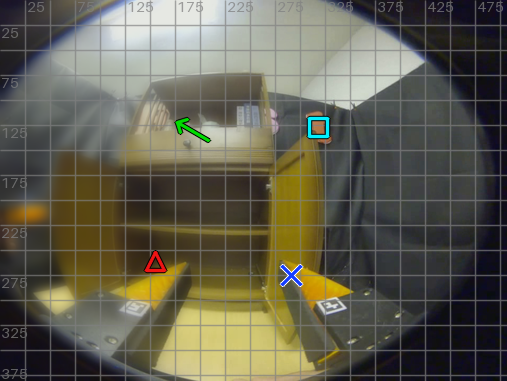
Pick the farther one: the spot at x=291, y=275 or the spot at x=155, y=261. The spot at x=155, y=261, by depth.
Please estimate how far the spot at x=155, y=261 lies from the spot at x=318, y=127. Roughly 137.3cm.
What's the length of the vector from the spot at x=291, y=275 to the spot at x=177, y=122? I'd say 111.6cm.
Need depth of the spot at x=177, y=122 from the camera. Its depth is about 92.5cm.
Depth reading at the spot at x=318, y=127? 105.6cm.
